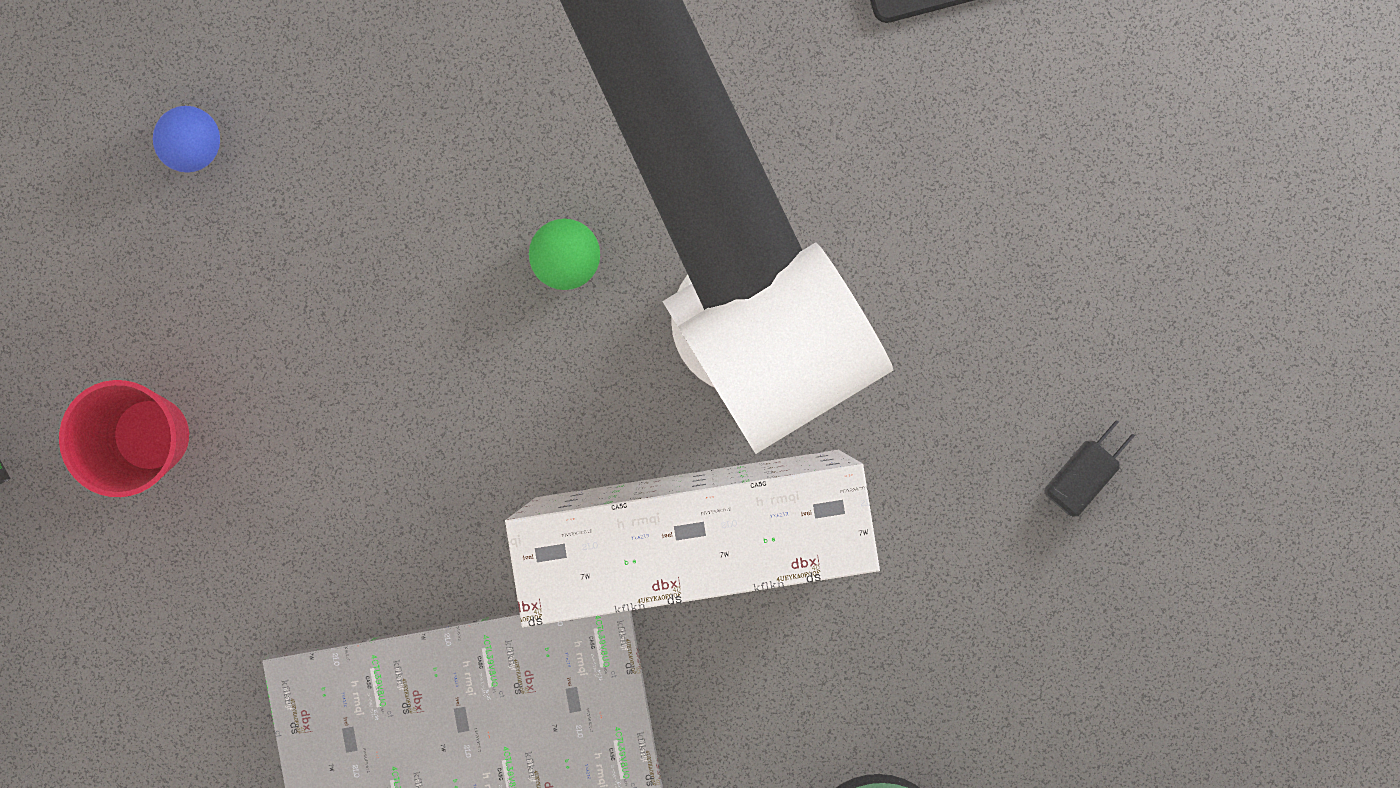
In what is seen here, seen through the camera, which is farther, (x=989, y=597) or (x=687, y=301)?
(x=989, y=597)

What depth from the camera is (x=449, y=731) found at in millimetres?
1745

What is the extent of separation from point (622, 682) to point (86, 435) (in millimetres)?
348

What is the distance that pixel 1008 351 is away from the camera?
177.0 centimetres

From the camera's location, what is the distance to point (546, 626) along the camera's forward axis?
5.723 feet

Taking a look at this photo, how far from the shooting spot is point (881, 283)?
1770 mm

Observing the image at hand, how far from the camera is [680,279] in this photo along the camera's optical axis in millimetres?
1770

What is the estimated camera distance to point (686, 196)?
1.308 m

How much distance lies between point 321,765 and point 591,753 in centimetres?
16.2

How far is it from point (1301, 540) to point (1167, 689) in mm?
122

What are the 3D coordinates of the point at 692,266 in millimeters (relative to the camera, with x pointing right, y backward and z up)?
(-3, -1311, 57)

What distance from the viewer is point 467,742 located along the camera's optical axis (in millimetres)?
1745

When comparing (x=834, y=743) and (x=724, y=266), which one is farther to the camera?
(x=834, y=743)

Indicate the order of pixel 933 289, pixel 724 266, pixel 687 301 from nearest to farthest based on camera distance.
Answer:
pixel 724 266, pixel 687 301, pixel 933 289

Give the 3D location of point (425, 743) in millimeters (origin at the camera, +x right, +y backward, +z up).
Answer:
(-164, -1745, -209)

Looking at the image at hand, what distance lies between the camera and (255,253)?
1770 millimetres

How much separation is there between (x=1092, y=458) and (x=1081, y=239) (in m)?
0.134
